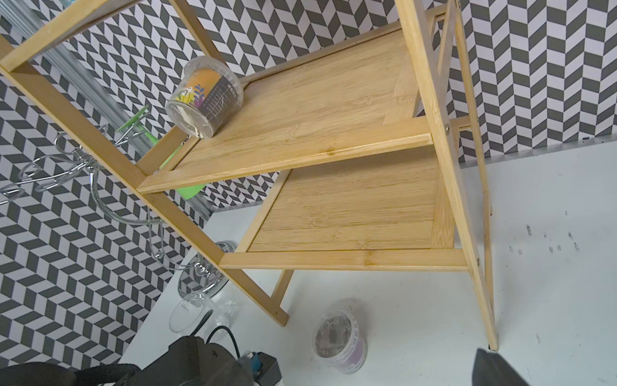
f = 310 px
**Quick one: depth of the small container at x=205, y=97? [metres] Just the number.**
0.363

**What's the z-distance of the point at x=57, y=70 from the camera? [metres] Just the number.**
0.722

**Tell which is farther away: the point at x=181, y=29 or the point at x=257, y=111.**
point at x=181, y=29

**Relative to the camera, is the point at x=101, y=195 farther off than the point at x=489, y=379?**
yes

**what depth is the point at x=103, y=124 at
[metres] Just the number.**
0.794

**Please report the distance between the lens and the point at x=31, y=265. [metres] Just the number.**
0.683

